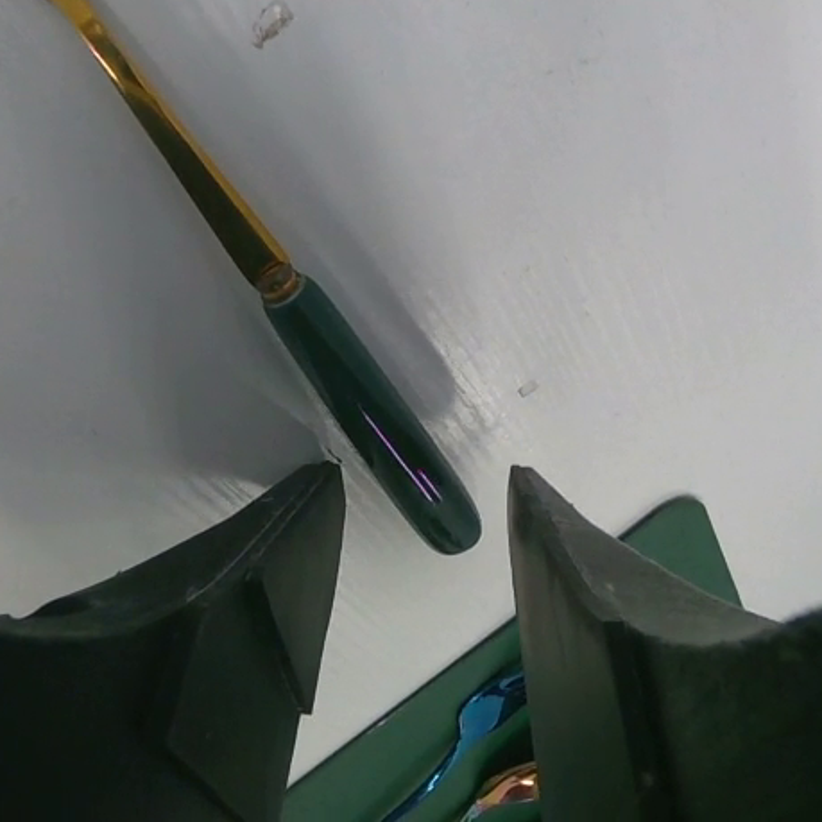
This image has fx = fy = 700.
How far are the gripper fingertips from the iridescent gold spoon at column 375, row 418?
20 millimetres
